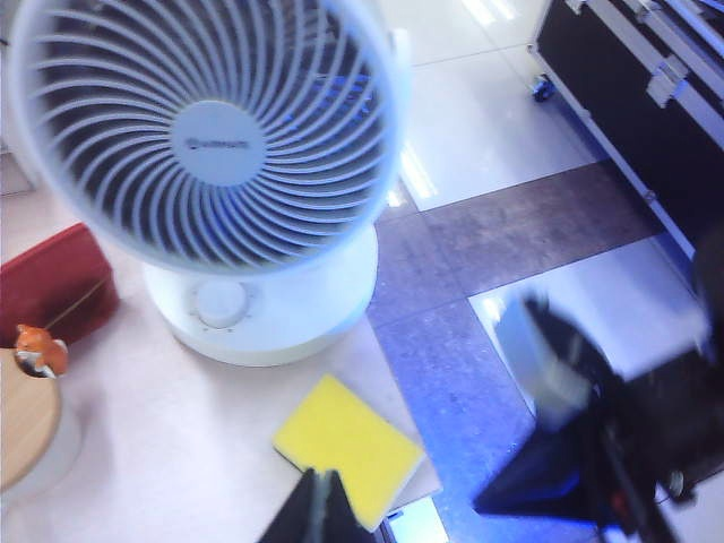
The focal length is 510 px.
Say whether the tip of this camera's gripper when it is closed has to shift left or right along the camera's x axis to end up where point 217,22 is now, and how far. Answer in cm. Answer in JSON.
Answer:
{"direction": "left", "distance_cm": 5.8}

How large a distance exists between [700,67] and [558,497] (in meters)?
1.283

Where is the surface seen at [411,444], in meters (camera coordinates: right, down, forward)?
(0.030, 0.132, 0.395)

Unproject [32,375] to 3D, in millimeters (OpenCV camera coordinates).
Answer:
(-236, 71, 358)

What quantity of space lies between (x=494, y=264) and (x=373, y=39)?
4.121ft

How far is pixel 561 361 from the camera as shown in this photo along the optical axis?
24.1 cm

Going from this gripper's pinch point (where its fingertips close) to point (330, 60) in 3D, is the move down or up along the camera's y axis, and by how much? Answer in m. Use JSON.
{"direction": "up", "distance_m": 0.138}

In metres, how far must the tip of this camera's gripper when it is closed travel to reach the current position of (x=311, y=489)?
0.007

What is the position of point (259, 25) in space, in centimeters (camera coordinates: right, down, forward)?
(-4.9, -10.9, 22.8)

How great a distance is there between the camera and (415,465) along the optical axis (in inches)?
15.32

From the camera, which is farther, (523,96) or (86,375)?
(523,96)

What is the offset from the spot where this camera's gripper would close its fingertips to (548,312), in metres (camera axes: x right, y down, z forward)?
(0.100, -0.017, 0.169)

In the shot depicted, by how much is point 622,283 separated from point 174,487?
4.441 feet

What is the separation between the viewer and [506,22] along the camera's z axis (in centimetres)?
205.5

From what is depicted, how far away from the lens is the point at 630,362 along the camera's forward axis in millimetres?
1316

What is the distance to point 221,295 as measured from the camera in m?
0.418

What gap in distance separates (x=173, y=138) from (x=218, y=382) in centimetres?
24.6

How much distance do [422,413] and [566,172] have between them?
0.933m

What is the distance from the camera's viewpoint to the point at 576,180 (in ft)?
5.348

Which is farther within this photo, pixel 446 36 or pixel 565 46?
pixel 446 36

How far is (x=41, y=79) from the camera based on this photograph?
0.777 ft

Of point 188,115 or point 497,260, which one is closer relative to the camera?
point 188,115

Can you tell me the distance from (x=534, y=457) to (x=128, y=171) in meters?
0.277

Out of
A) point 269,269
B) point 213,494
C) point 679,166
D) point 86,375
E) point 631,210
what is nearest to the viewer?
point 269,269

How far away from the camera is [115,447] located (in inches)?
16.05

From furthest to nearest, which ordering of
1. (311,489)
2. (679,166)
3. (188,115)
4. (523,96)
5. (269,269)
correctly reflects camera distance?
(523,96), (679,166), (269,269), (188,115), (311,489)

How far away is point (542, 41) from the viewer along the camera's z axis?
1.723 m
